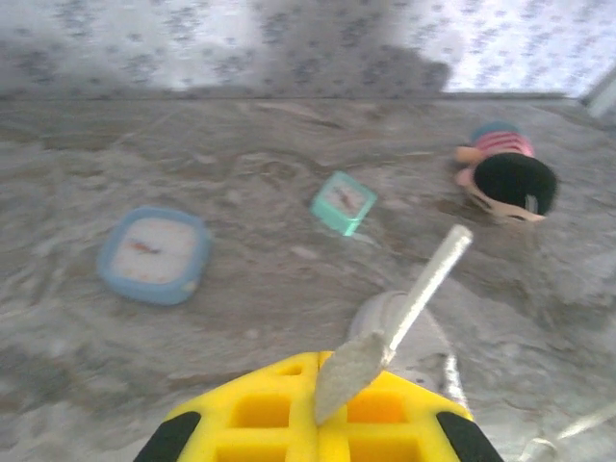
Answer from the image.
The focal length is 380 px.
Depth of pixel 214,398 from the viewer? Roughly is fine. 7 cm
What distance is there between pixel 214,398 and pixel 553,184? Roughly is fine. 54 cm
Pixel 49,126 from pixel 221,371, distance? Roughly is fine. 37 cm
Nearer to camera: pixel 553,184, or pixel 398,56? Pixel 553,184
